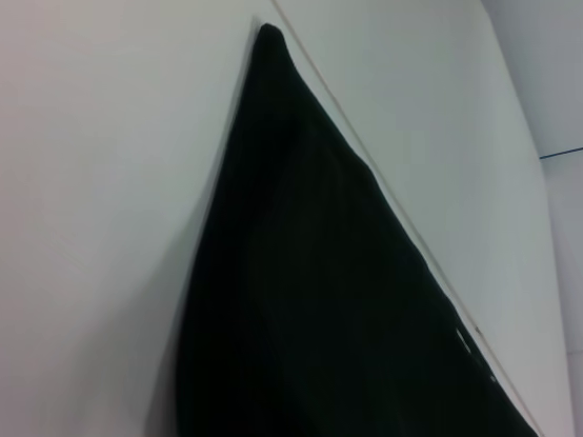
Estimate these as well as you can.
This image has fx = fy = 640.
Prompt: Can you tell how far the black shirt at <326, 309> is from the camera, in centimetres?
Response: 28.9 cm

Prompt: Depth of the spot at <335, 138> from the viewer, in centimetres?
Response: 34.6 cm

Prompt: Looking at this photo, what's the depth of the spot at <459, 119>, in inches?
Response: 25.9 in

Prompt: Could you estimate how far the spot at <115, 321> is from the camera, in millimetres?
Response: 193 mm

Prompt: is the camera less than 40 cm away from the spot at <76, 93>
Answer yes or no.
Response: yes

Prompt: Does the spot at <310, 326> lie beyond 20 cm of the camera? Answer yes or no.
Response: yes

